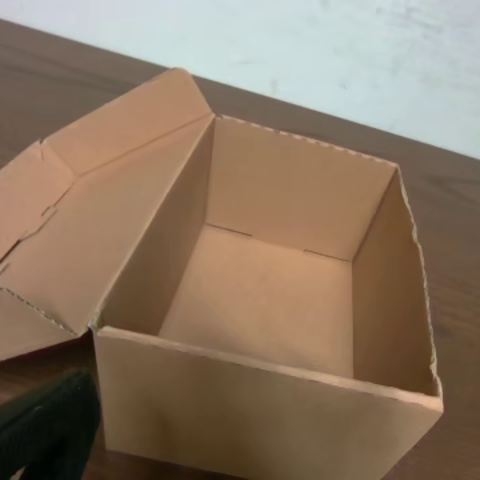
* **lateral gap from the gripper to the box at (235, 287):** 44 mm left
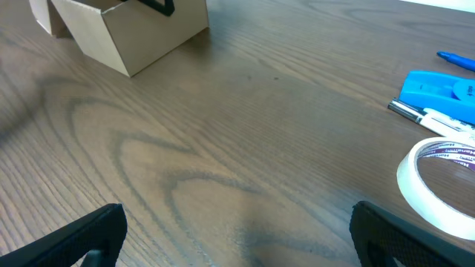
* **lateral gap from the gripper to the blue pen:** 312 mm right
